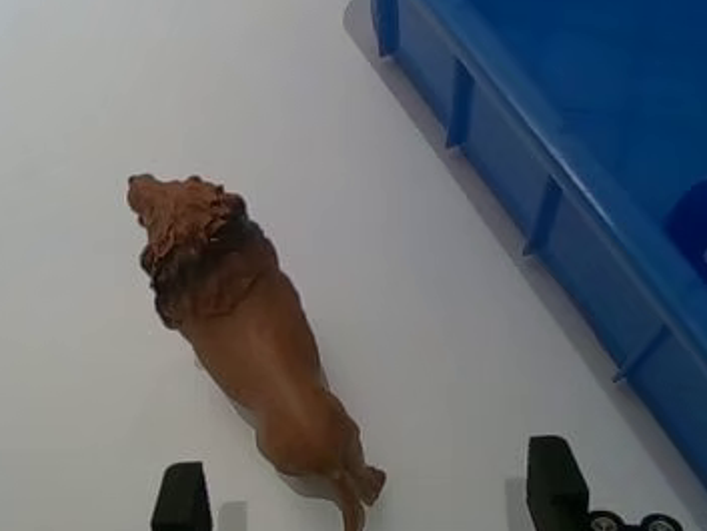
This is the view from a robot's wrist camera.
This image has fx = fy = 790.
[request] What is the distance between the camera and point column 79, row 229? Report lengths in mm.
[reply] About 259 millimeters.
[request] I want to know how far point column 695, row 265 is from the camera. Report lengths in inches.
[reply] It's roughly 8.5 inches from the lens.
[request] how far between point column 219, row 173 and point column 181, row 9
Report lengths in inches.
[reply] 3.1 inches or so.
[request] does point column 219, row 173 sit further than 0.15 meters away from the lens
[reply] yes
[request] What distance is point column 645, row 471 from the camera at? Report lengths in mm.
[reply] Its depth is about 220 millimeters.
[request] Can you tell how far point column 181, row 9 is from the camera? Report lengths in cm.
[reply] Roughly 29.8 centimeters.
